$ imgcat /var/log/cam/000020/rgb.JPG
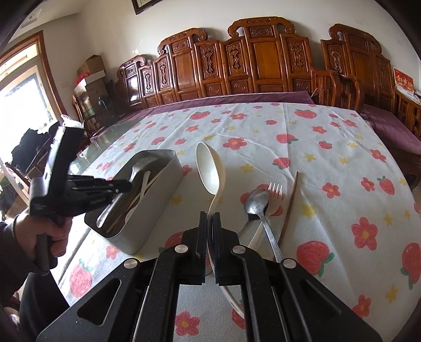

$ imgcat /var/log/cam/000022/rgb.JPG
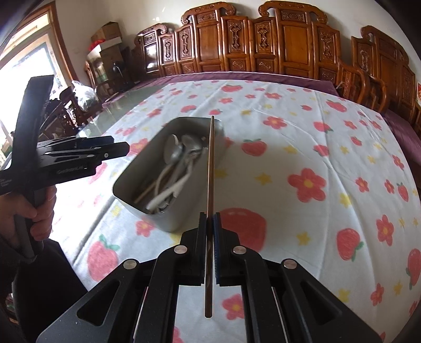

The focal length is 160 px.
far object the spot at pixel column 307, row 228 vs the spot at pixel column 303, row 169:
The spot at pixel column 303, row 169.
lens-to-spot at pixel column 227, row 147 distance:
315 mm.
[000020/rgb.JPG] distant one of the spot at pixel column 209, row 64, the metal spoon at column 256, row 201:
The spot at pixel column 209, row 64.
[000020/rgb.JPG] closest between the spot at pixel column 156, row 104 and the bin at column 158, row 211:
The bin at column 158, row 211.
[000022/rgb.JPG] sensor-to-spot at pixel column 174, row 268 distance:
65 mm.
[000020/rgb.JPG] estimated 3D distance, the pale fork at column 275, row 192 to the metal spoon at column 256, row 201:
35 mm.
